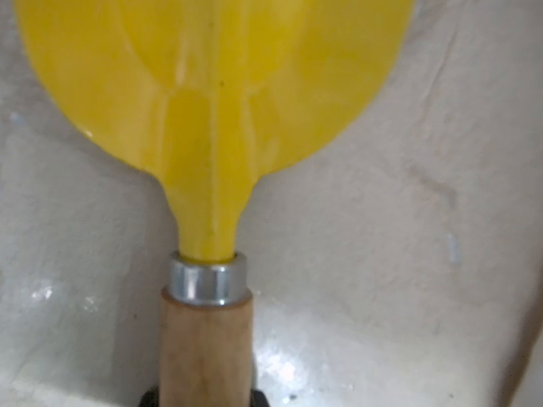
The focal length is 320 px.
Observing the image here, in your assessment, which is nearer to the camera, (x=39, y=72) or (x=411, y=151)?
(x=39, y=72)

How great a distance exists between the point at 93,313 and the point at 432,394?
0.104 metres

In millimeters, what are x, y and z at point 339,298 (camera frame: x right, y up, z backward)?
(17, -24, -90)

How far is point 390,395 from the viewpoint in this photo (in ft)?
0.339

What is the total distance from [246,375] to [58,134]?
6.4 centimetres

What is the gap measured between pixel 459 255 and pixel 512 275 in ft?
0.056

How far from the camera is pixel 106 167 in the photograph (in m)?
0.066

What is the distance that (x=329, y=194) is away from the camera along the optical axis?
83mm

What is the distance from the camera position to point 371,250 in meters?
0.089

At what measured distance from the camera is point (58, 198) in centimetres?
6.4

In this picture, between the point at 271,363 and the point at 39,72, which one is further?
the point at 271,363

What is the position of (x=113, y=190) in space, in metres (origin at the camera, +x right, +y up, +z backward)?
(-0.036, 0.003, -0.067)

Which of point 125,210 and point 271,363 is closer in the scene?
point 125,210

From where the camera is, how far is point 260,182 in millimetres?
77

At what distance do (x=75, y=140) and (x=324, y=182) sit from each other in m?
0.058

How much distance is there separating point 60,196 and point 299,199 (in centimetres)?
5.6

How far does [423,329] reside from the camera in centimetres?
10.0

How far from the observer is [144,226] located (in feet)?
0.232

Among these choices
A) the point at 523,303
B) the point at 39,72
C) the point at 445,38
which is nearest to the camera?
the point at 39,72

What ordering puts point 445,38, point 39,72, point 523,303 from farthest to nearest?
point 523,303 → point 445,38 → point 39,72

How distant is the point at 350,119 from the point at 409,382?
0.078m

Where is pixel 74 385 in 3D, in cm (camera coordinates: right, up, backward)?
(-5.3, -4.6, -7.5)

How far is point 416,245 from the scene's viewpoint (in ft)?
0.302
